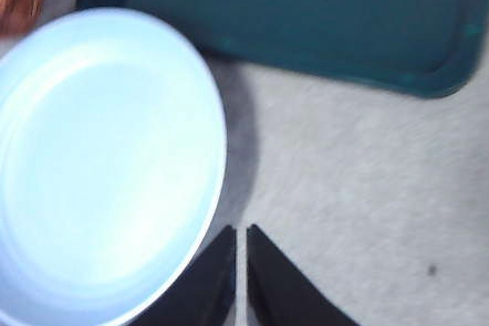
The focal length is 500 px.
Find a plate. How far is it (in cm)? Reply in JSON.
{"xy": [87, 170], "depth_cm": 32.5}
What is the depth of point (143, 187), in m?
0.31
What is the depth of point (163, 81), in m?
0.32
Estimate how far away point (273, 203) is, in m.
0.28
